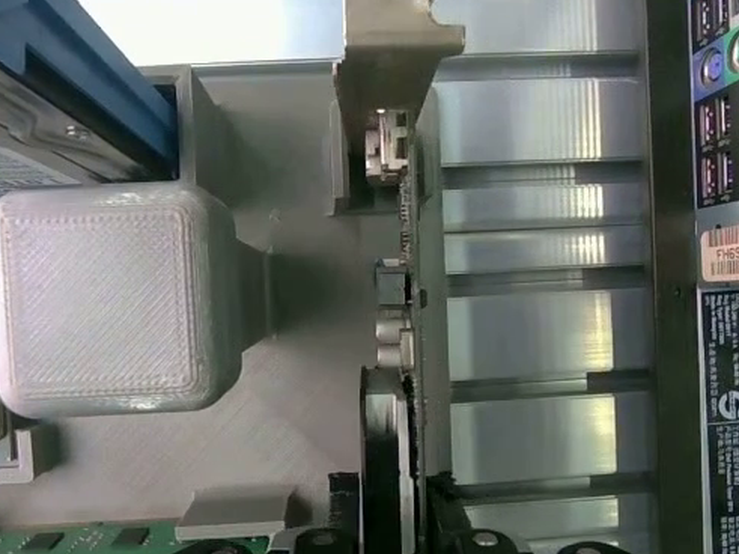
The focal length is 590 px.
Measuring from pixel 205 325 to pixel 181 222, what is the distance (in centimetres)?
1.3

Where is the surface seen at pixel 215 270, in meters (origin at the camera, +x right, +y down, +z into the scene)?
(-0.019, -0.001, 0.075)

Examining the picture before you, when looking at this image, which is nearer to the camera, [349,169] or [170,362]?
[170,362]

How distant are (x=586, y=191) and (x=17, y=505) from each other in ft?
0.776

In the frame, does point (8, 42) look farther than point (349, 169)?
No

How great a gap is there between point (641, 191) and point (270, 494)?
0.574 feet

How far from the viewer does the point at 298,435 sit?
0.212 m

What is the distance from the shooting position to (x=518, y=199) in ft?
0.734

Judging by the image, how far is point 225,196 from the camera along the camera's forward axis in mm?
208

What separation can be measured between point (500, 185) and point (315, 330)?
8.7 centimetres

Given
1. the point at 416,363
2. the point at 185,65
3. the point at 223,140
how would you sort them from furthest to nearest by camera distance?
the point at 223,140, the point at 185,65, the point at 416,363

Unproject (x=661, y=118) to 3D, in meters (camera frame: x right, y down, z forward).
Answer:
(0.101, -0.055, 0.208)

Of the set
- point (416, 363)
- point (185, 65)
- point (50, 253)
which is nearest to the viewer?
point (50, 253)

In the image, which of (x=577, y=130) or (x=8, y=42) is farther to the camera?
(x=577, y=130)

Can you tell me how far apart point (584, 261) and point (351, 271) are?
0.088m

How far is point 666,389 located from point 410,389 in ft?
0.385

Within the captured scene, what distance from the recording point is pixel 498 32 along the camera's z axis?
0.224 metres

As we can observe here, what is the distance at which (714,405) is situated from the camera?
208mm

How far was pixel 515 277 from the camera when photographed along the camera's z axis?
0.733 feet

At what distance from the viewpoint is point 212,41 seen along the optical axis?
219 millimetres

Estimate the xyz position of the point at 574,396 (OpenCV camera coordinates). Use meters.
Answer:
(0.078, 0.046, 0.223)

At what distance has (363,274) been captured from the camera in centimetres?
21.5

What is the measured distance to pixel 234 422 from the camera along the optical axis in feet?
0.689
